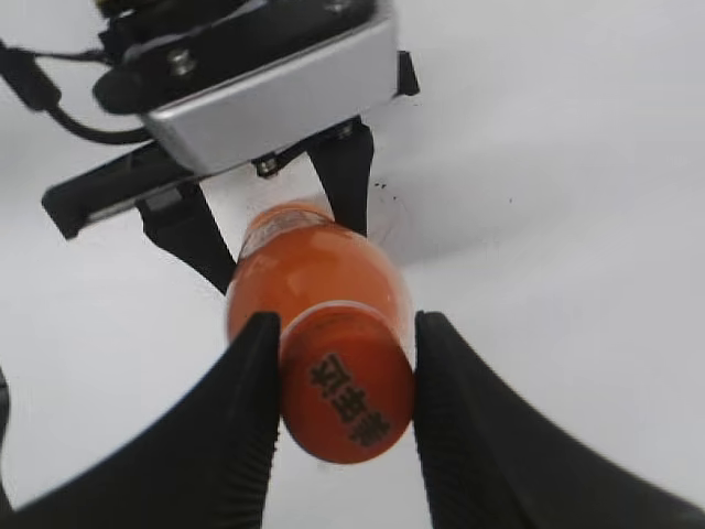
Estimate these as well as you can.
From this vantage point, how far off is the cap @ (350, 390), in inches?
4.2in

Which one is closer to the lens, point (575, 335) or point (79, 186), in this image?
Point (79, 186)

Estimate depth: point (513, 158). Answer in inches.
14.5in

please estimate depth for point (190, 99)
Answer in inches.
5.5in

